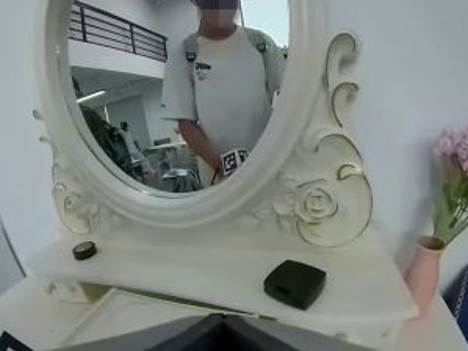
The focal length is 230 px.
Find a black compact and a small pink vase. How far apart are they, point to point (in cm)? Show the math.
Black compact: pixel (295, 284), depth ≈ 28.3 cm
Small pink vase: pixel (423, 271), depth ≈ 27.5 cm
Difference across the image ≈ 20.1 cm
Depth difference = 28.3 − 27.5 = 0.8 cm
Distance = √(difference across the image² + depth difference²) = √(20.1² + 0.8²) = 20.1 cm
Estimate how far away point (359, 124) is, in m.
0.30
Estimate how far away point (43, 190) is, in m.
0.54
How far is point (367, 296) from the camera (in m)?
0.26
